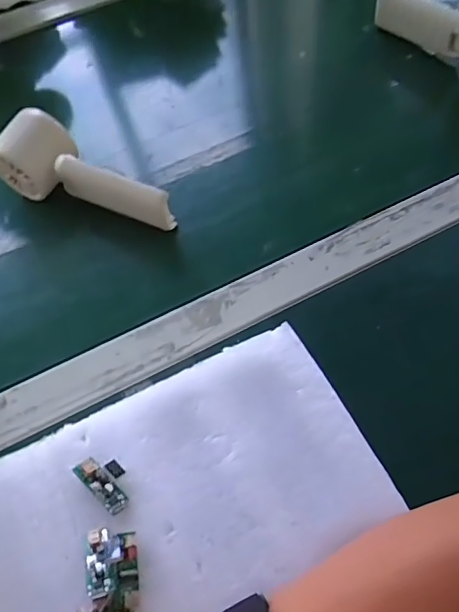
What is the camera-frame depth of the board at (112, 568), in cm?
27.7
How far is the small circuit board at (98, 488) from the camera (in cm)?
30.0
